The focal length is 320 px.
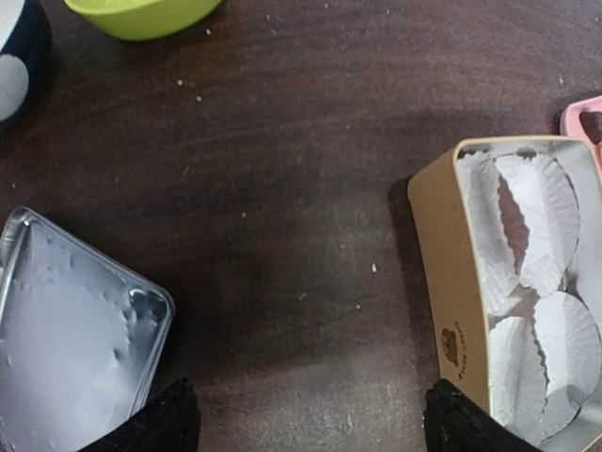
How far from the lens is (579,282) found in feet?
0.53

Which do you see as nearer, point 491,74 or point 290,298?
point 290,298

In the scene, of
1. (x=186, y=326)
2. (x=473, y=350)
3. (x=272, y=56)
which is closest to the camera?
(x=473, y=350)

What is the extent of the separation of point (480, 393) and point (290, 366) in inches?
3.66

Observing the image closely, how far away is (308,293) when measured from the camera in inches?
6.13

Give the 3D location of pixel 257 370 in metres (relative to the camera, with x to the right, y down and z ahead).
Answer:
(-0.026, 0.068, 0.148)

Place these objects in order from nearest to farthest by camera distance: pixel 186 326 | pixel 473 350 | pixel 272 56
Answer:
pixel 473 350 < pixel 186 326 < pixel 272 56

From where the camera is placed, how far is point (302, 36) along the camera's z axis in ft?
0.57

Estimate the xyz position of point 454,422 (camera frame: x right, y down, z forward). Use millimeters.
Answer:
(40, 51, 70)

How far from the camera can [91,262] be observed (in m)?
0.14

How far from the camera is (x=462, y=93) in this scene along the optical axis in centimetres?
18.1

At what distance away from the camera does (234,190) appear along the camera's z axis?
0.16m

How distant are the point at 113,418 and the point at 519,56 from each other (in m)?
0.39

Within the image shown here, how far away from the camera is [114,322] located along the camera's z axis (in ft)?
0.46

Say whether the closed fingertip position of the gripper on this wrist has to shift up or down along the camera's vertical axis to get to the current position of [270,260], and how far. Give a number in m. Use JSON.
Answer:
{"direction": "up", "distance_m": 0.041}

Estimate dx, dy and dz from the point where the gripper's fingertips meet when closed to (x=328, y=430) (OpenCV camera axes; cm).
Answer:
(0.9, 5.1, 5.5)

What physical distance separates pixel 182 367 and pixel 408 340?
4.72 inches

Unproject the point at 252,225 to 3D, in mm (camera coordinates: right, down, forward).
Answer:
(-28, -5, 157)

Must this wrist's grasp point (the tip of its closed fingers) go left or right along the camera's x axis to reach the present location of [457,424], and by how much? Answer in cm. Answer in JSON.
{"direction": "right", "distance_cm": 3.9}

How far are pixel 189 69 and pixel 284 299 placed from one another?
144 mm

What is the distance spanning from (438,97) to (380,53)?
0.05m

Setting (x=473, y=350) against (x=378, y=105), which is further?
(x=378, y=105)

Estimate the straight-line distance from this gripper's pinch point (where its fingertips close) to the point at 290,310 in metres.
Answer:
0.06

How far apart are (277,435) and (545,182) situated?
8.96 inches

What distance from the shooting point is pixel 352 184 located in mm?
165

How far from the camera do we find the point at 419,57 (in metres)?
0.18

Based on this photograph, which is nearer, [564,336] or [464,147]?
[464,147]
